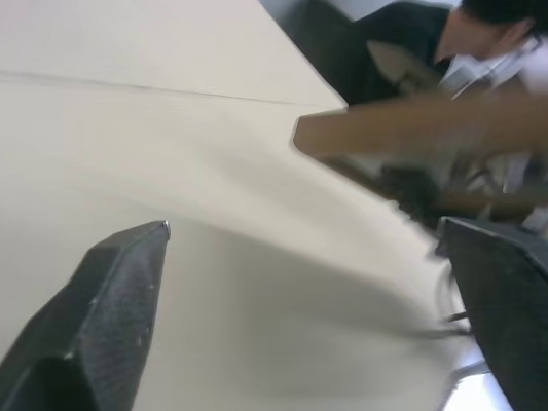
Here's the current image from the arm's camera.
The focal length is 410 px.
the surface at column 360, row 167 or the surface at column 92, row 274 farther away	surface at column 360, row 167
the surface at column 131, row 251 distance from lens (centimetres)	7.5
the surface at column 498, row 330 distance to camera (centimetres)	7.7
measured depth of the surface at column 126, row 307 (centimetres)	7.1
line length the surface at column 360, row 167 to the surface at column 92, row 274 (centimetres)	19.8
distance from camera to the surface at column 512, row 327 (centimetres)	7.3
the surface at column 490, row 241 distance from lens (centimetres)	8.0
